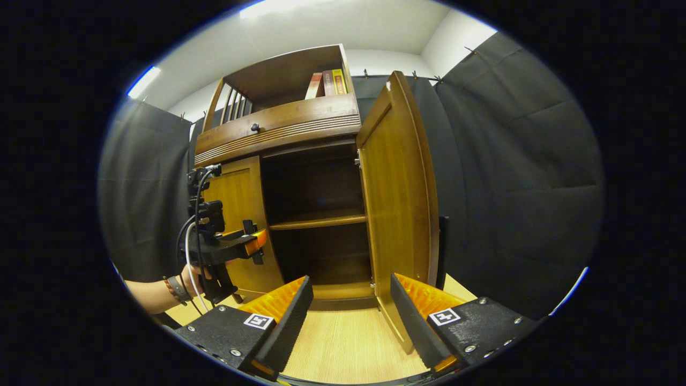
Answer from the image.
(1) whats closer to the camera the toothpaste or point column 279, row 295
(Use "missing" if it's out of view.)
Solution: missing
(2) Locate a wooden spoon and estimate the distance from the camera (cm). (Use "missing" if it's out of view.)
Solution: missing
